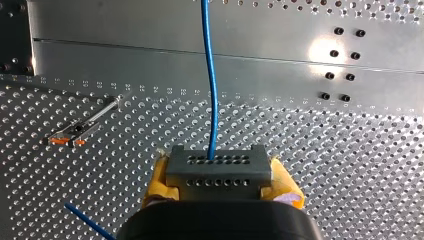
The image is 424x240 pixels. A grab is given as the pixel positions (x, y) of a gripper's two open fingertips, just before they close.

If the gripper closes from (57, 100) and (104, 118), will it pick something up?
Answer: No

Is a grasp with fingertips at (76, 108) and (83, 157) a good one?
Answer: Yes

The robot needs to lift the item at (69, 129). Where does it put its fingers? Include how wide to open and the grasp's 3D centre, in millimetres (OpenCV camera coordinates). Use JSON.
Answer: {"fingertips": [[74, 108], [75, 156]], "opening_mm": 54, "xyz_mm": [-145, 5, 317]}

